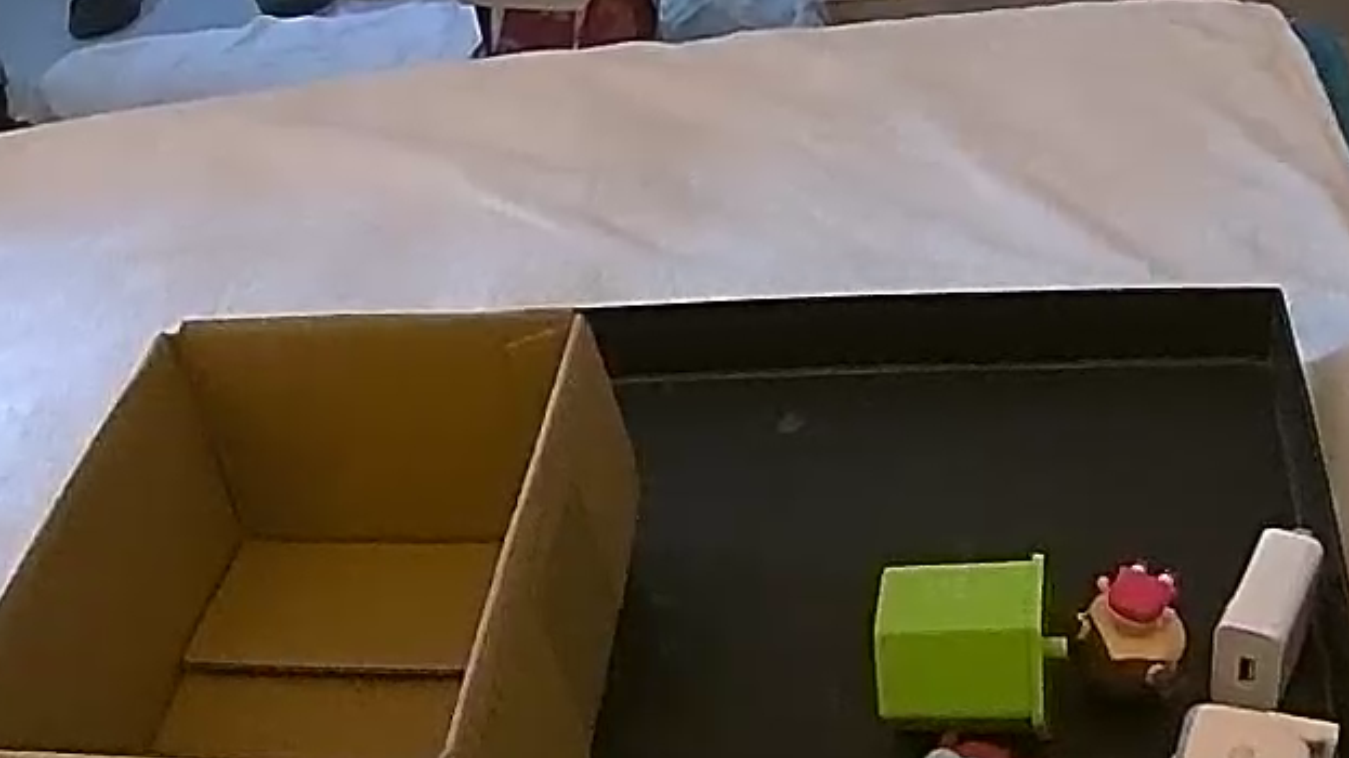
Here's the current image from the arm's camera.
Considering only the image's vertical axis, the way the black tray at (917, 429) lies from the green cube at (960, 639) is up.
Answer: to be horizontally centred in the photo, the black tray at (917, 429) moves left.
